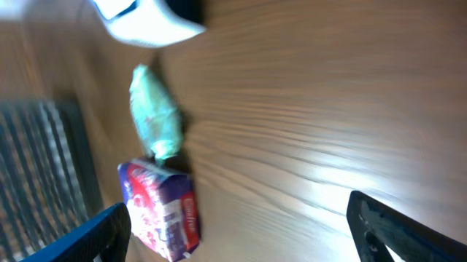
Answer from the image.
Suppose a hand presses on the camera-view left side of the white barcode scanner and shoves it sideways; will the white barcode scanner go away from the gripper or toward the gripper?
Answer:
toward the gripper
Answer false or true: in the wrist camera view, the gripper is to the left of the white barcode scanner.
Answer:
false
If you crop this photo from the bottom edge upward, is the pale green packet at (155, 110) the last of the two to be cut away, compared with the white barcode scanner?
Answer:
no
